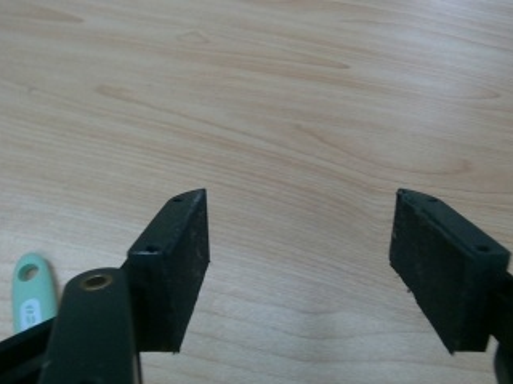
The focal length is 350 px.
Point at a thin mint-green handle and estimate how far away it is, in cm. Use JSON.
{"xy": [36, 301], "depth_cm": 13.8}
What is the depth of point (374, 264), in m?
0.159
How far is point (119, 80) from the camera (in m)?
0.204
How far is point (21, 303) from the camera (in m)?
0.137
